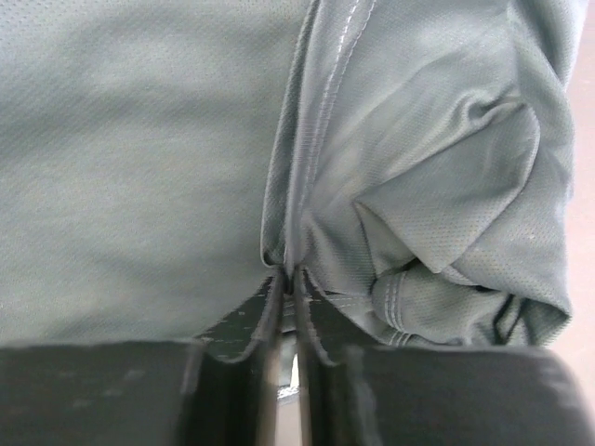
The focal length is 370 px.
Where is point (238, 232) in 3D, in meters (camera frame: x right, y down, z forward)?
(-0.023, 0.003, 0.141)

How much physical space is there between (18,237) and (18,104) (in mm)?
41

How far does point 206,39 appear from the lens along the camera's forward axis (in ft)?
0.372

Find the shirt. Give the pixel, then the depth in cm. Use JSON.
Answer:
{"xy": [418, 186], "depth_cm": 13.7}

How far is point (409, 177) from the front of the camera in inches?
5.58

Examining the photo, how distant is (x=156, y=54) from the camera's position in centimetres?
11.0

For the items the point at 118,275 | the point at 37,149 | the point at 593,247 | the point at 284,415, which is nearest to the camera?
the point at 37,149

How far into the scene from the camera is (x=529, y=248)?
117 mm

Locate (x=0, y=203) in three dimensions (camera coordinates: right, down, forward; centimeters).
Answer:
(-9.1, -0.7, 11.0)

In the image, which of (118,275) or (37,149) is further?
(118,275)

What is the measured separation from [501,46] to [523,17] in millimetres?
13

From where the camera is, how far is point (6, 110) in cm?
10.3

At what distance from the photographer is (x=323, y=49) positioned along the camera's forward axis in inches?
4.80

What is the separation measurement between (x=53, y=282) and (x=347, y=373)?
0.127 meters

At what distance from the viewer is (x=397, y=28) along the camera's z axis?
130 mm

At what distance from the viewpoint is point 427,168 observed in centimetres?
14.1

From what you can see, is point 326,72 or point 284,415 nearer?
point 326,72

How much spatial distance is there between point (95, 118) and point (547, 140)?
0.528 feet
